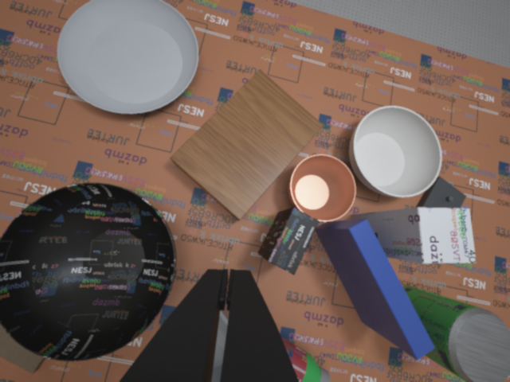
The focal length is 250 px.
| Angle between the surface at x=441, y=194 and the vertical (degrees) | 89 deg |
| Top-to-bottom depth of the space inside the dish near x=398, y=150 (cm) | 4 centimetres |
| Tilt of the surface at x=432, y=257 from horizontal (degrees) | 0 deg |
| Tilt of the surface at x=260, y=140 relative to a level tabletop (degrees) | 0 deg |
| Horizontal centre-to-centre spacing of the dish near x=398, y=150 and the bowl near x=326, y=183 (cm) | 12 centimetres |
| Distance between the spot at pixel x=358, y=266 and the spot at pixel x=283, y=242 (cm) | 9 centimetres |
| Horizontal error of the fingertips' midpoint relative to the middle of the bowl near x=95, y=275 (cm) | 14 centimetres |
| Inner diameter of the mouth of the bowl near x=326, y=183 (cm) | 9 centimetres |
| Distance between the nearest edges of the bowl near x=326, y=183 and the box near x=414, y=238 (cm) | 2 centimetres |
